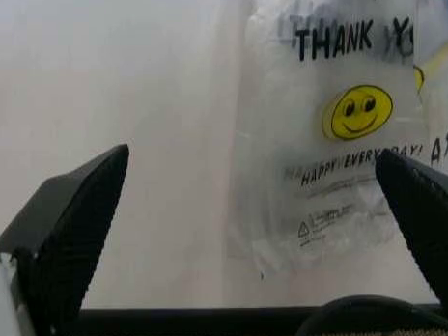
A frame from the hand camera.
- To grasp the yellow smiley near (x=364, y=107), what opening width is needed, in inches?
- Approximately 2.7 in.
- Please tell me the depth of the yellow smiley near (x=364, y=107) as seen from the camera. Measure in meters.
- About 0.467 m from the camera.
